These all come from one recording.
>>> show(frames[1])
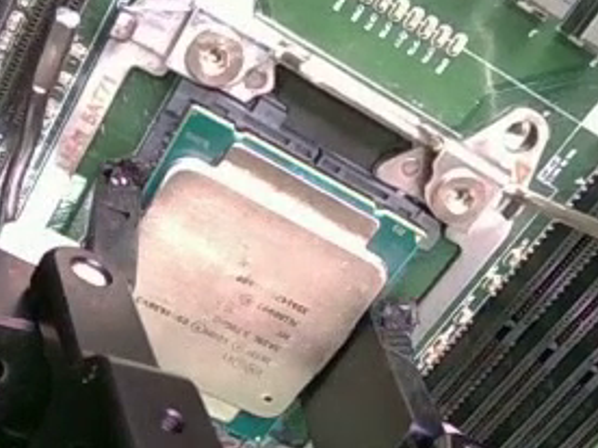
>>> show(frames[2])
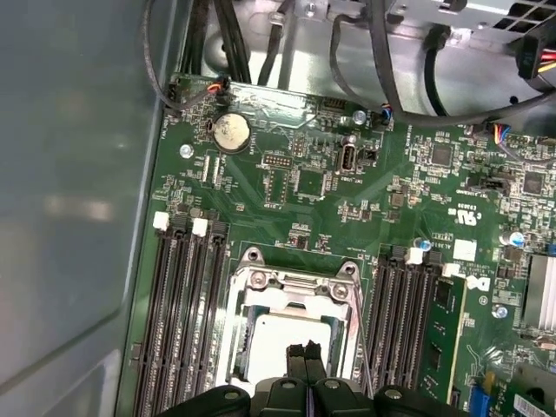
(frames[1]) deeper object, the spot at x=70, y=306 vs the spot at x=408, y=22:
the spot at x=408, y=22
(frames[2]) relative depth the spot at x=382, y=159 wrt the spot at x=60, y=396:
0.065 m
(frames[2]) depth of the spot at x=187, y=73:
0.208 m
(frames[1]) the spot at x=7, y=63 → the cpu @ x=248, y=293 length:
0.054 m
